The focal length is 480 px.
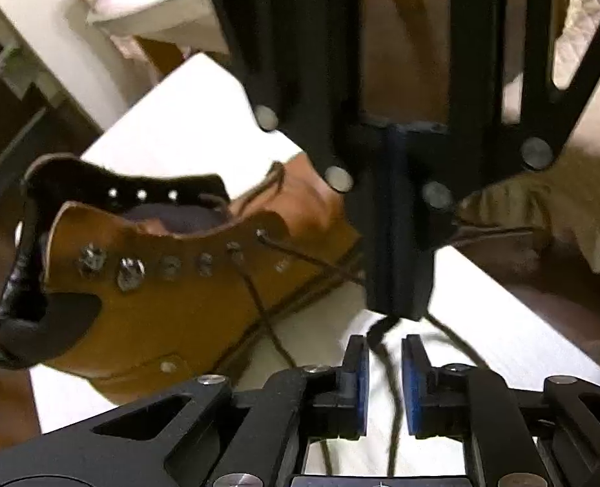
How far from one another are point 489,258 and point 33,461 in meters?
1.055

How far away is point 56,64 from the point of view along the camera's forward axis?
1.758m

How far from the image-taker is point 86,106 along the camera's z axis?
193.3cm

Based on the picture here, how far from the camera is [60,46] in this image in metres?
1.723

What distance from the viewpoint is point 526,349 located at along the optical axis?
26.6 cm

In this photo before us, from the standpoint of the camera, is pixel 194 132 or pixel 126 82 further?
pixel 126 82

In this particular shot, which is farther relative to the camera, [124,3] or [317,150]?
[124,3]

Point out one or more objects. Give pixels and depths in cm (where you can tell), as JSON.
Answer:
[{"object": "tan leather lace-up boot", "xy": [166, 274]}, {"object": "white table", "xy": [172, 106], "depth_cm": 62.3}]

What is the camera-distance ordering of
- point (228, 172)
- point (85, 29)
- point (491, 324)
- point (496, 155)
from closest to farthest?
point (496, 155), point (491, 324), point (228, 172), point (85, 29)

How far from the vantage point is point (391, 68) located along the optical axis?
157.0cm

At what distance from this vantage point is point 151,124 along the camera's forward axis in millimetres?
624

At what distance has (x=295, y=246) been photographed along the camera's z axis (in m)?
0.326

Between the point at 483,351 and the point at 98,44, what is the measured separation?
2.039 metres

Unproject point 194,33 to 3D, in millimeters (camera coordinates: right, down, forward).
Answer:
(-194, -361, 784)

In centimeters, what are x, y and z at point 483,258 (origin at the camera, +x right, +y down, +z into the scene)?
(40.2, 3.4, 102.1)

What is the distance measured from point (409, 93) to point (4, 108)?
2.716 m

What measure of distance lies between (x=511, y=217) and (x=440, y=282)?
0.659 m

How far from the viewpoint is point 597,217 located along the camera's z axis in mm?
679
